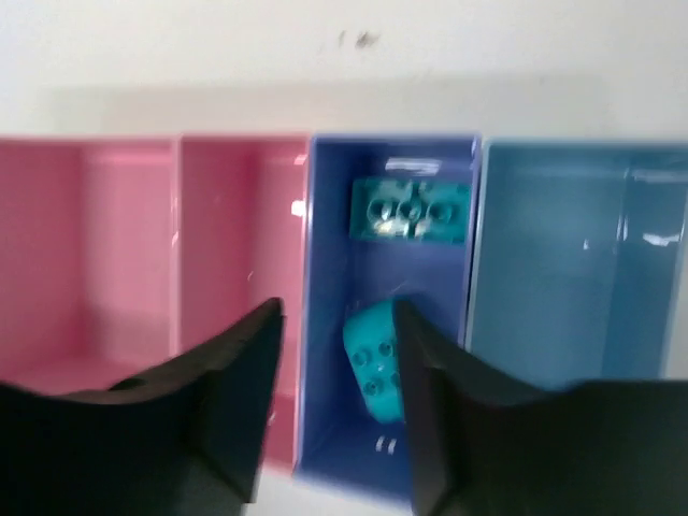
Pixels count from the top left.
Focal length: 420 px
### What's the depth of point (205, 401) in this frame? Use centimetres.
roughly 7.6 cm

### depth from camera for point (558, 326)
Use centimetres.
roughly 23.0 cm

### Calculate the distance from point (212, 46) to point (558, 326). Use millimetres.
roughly 277 mm

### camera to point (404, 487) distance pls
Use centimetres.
roughly 19.8 cm

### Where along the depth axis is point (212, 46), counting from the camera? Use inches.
roughly 11.0 in

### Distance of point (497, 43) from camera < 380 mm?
yes

